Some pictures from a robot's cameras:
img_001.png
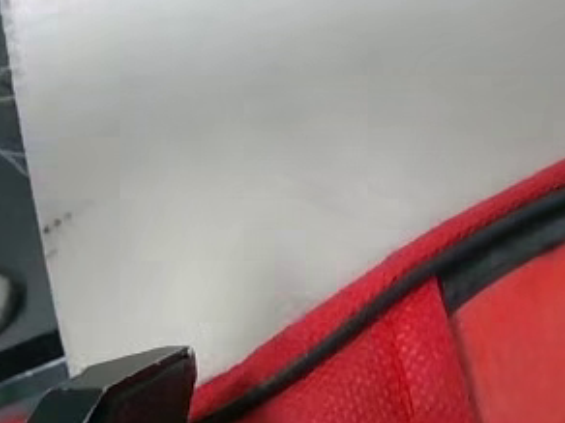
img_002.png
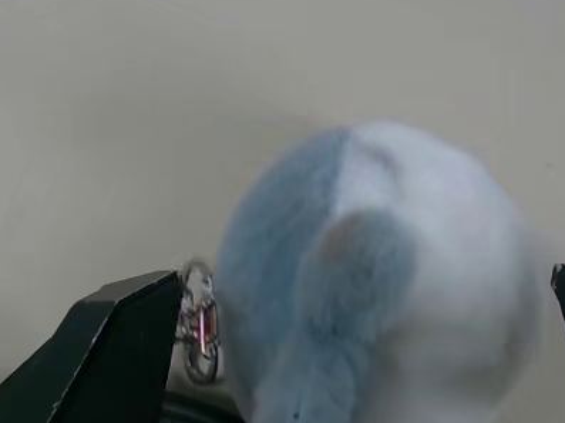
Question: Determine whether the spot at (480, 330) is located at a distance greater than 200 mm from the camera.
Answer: no

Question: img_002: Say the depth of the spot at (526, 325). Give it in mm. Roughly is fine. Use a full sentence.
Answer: The range from the camera to the spot at (526, 325) is 106 mm.

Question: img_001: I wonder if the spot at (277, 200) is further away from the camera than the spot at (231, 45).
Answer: no

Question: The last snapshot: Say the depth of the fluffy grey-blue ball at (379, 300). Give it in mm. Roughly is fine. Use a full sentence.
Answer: The photo places the fluffy grey-blue ball at (379, 300) at a depth of 78 mm.

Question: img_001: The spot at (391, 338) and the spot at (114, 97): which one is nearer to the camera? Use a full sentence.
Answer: Of the two, the spot at (391, 338) and the spot at (114, 97), the one nearest the camera is the spot at (391, 338).

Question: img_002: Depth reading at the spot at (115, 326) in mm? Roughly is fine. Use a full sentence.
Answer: From the lens, the spot at (115, 326) is about 74 mm away.

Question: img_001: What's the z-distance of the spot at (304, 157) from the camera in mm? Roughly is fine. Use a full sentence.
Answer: Along the camera's viewing axis, the spot at (304, 157) is 143 mm out.

